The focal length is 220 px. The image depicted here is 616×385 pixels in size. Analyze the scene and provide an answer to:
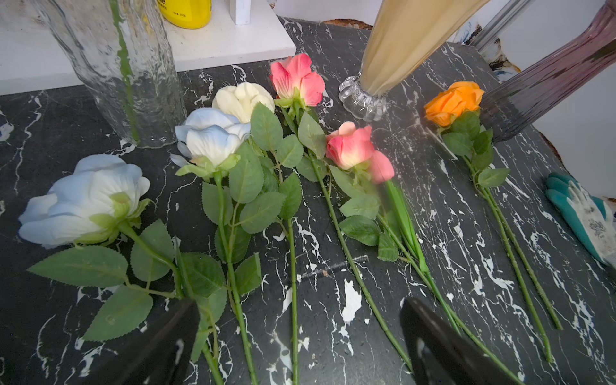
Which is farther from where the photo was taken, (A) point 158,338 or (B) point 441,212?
(B) point 441,212

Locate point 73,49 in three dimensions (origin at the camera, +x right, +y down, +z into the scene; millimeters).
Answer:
(-160, -91, 151)

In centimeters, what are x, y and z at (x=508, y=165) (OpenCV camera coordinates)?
(42.7, -4.3, 44.3)

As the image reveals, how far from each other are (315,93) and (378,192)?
0.161m

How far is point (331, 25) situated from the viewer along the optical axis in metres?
0.462

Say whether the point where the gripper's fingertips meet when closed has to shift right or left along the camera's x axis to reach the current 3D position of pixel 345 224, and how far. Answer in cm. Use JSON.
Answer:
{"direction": "right", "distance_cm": 5.7}

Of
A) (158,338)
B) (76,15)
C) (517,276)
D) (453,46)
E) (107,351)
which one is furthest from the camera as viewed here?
(453,46)

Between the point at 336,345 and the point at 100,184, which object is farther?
the point at 336,345

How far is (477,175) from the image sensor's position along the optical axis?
0.387 meters

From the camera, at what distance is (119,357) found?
5.7 centimetres

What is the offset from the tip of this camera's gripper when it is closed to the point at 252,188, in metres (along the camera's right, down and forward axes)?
(-0.051, -0.050, 0.133)

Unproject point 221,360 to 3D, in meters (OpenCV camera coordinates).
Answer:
(-0.072, 0.146, 0.195)

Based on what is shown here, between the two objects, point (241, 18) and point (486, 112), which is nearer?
point (241, 18)

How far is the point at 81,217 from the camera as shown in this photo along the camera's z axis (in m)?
0.169

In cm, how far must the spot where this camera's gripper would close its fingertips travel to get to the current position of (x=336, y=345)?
17.1

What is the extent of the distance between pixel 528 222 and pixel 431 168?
20.9 centimetres

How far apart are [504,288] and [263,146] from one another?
0.396 metres

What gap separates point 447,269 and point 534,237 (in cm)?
22.3

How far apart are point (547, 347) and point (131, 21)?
566 mm

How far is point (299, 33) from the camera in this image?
0.421 meters

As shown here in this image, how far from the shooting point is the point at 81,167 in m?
0.178

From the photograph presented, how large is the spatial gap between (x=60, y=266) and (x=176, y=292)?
8.8 centimetres

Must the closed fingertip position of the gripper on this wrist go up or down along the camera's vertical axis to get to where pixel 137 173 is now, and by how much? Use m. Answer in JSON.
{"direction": "up", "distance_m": 0.063}

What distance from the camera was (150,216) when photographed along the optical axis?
227 millimetres

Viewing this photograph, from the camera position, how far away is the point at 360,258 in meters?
0.272

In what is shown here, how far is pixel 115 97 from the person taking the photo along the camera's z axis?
187 millimetres

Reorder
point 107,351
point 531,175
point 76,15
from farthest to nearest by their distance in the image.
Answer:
point 531,175 → point 107,351 → point 76,15
